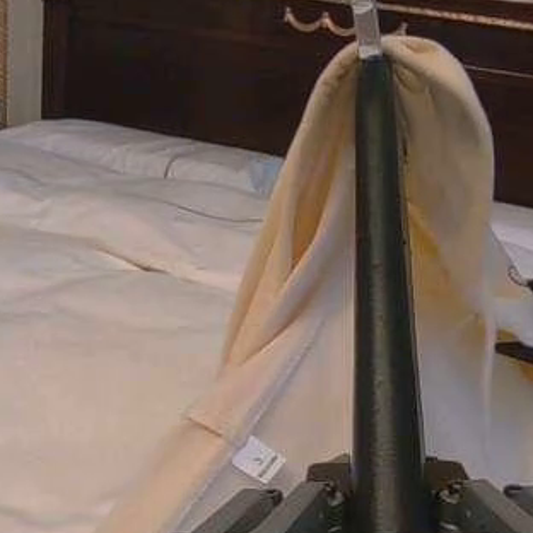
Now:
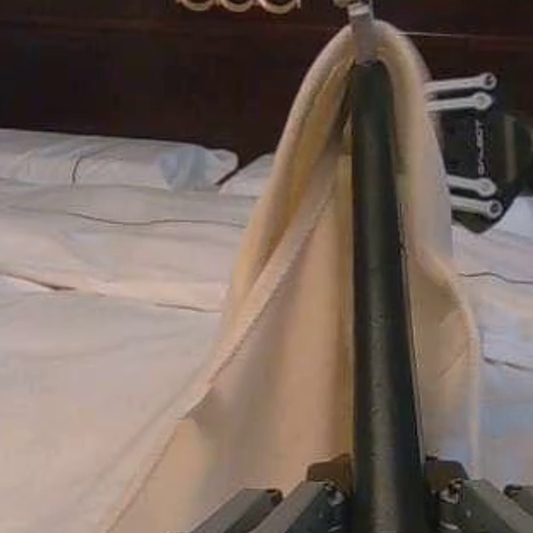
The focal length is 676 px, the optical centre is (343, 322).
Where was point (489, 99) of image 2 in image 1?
moved
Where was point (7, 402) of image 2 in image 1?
[105, 364]
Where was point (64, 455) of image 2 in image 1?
[157, 421]
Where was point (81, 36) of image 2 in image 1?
[189, 44]
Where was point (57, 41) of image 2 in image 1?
[165, 46]
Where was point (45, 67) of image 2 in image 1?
[150, 69]
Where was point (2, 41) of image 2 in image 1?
[114, 41]
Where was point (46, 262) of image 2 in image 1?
[144, 243]
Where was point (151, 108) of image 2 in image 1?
[245, 119]
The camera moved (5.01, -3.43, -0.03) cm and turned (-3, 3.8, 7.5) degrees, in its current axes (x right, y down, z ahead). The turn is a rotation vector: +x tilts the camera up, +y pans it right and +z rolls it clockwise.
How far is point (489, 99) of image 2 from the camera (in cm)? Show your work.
Match in image 1: it moved, so can't triangulate
Depth by eye ≈ 38.2 cm
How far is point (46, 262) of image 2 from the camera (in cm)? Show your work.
Match in image 1: (144, 243)
Lens distortion: small
Corrected for the turn = (144, 243) rotated by (3, -3.8, -7.5) degrees = (82, 235)
Parallax in x = 82 - 46 = 36 px
Pixels from centre = 82 - 343 = -261 px
Depth = (focal length * move right - pixels from centre * move ahead) / parallax = (676 * 5.01 - (-261) * (-0.03)) / 36 = (3386.76 - 7.83) / 36 = 3378.93 / 36 = 93.9 cm
